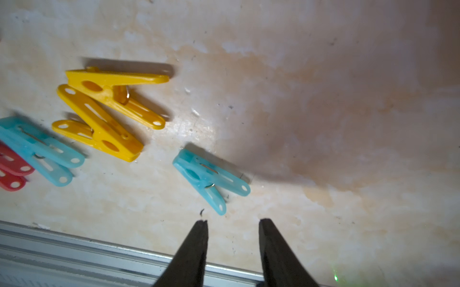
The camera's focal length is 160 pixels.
> Calculate the tool-frame translation, excluding approach, that aligns the gripper with the teal-blue clothespin @ column 206, row 179. No need to be exact. Spell it out.
Seventeen millimetres left; eighteen millimetres up.
> How far forward along the tool axis does the teal-blue clothespin @ column 206, row 179 sit relative to the gripper's fingertips? No need to be exact. Spell it out.
Twenty-five millimetres.
